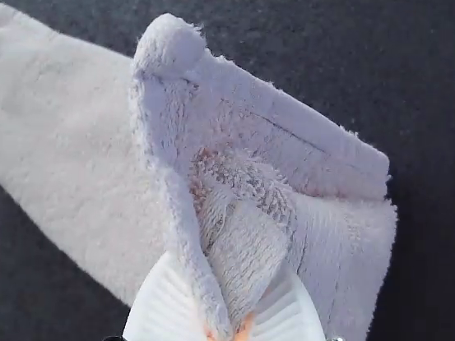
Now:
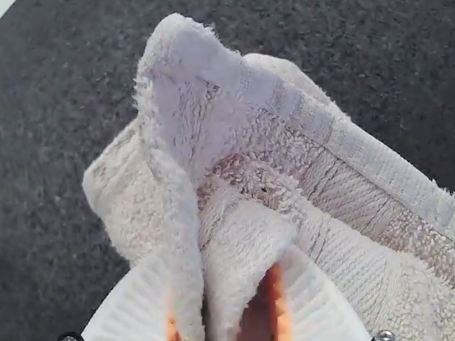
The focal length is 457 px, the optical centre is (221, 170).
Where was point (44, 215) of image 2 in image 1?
out of view
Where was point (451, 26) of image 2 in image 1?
out of view
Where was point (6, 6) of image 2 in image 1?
out of view
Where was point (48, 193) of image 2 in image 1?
out of view
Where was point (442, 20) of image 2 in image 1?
out of view
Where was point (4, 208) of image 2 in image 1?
out of view
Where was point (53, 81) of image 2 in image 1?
out of view
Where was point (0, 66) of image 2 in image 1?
out of view
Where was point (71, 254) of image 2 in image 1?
out of view
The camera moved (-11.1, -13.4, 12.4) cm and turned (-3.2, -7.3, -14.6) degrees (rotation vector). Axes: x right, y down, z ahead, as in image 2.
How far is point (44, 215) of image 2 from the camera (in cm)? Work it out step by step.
In image 1: out of view, so can't triangulate
Depth by eye ~ 22.1 cm
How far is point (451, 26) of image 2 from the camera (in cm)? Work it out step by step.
In image 1: out of view, so can't triangulate
Depth by eye ~ 16.5 cm
